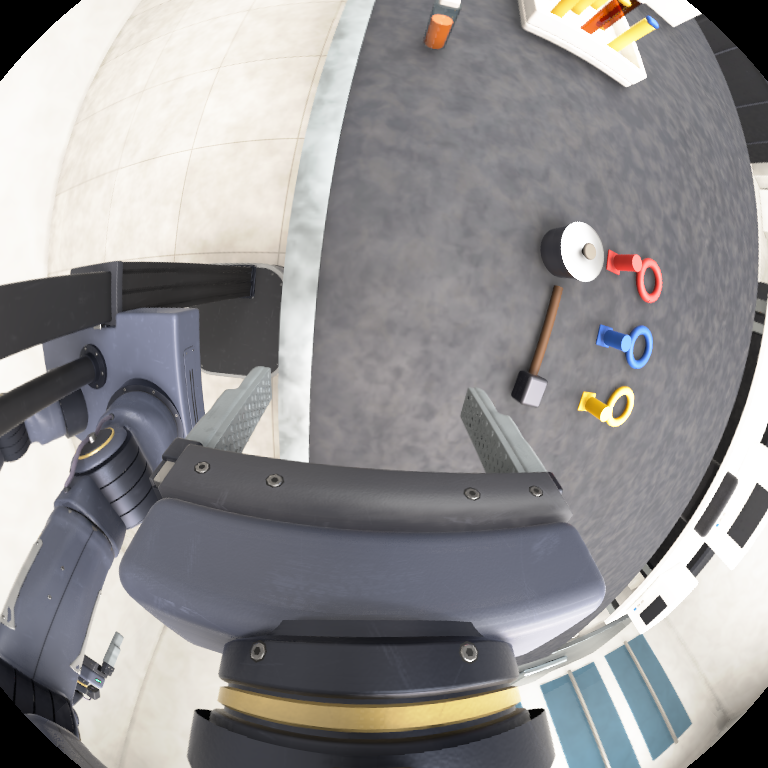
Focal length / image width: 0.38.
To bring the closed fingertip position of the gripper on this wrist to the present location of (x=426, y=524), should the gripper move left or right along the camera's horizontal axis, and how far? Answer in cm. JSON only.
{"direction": "right", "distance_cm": 1.8}

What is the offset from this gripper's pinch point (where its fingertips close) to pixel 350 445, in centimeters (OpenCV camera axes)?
(-5.8, 11.7, 40.9)

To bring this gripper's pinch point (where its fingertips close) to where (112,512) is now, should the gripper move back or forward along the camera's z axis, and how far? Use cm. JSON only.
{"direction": "forward", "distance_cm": 5.3}

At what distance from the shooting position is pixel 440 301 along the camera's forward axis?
19.29 inches

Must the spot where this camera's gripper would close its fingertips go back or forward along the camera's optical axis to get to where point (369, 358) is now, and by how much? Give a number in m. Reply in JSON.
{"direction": "forward", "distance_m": 0.353}

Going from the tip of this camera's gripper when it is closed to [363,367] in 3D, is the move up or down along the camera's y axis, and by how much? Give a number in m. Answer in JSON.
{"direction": "up", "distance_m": 0.034}

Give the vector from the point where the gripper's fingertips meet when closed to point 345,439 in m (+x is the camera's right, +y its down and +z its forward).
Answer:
(-0.067, 0.104, 0.404)

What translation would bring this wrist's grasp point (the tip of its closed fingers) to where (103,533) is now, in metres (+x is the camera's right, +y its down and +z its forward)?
(-0.286, 0.152, 0.015)

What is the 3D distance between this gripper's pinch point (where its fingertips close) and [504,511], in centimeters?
10.9

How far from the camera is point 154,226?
1076 mm

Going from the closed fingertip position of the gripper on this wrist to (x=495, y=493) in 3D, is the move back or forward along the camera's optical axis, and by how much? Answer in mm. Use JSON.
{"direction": "back", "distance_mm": 92}

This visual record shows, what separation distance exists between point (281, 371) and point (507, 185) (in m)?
0.538

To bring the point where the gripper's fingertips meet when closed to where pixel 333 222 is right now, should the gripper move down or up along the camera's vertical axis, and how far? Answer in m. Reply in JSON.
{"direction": "up", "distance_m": 0.272}

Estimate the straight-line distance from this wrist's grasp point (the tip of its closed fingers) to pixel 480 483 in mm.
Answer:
98

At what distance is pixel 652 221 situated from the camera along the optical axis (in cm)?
43.6

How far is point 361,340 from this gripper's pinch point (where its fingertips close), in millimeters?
351

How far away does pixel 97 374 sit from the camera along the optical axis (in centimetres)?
36.0

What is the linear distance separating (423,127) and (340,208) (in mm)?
220

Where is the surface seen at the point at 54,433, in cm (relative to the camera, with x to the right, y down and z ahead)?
(-67.4, 10.1, 32.1)

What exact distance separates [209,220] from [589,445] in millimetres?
1763
